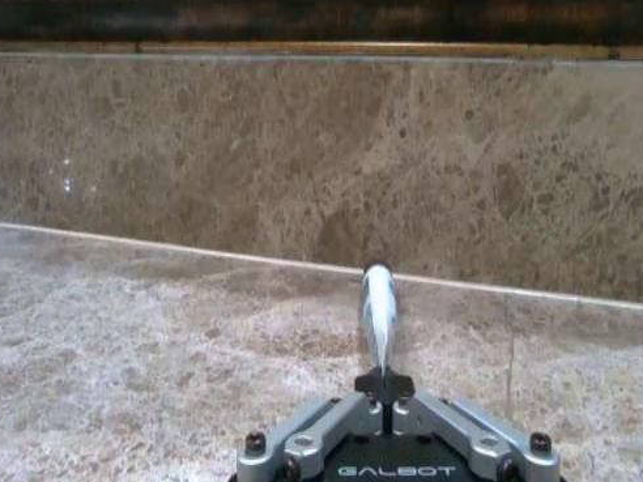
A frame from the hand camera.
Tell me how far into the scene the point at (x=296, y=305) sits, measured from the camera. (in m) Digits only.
0.299
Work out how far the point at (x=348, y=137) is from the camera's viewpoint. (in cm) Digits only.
31.5
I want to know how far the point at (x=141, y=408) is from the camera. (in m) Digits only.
0.223
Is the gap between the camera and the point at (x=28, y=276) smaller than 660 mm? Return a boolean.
True
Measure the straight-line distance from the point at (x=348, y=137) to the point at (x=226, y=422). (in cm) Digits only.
17.5
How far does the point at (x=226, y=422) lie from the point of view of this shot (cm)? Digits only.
21.1
